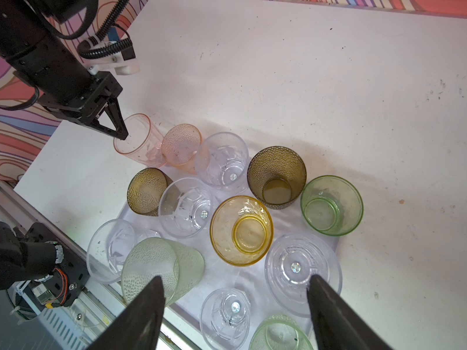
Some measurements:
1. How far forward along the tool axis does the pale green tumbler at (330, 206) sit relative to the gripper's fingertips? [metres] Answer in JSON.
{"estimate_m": 0.197}
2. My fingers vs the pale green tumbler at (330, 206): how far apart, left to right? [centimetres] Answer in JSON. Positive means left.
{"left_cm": -16.1}
